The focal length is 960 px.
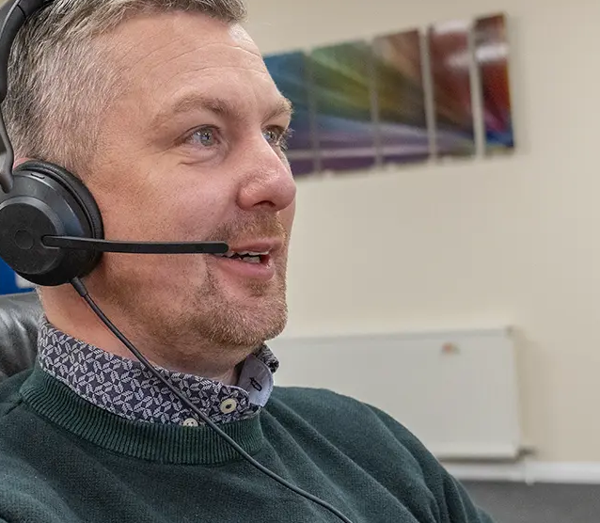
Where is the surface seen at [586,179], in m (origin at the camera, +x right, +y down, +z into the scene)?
(1.16, -0.33, 3.96)

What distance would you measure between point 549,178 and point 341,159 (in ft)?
2.98

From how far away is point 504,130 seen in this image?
4043 mm

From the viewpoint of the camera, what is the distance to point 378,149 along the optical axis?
428 centimetres

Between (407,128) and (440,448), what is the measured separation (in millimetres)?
1404

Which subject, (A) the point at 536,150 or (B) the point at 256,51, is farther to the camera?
(A) the point at 536,150

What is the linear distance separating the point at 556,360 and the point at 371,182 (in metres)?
1.11

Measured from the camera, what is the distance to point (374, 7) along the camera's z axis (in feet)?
14.0

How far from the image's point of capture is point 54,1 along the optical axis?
954mm

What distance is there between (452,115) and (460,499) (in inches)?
128

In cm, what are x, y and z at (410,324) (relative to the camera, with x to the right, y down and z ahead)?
(49, 28, 429)

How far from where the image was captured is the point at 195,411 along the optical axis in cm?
87

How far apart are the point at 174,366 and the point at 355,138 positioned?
136 inches

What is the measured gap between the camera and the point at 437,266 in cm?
422

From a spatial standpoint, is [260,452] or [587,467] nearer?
[260,452]

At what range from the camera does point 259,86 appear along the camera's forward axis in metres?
0.96

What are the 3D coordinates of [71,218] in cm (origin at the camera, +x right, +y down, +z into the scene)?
(-21, -4, 87)

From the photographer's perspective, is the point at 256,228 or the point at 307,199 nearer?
the point at 256,228

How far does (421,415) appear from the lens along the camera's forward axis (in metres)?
4.22

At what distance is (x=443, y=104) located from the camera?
415 cm

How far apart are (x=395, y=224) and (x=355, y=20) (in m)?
0.92
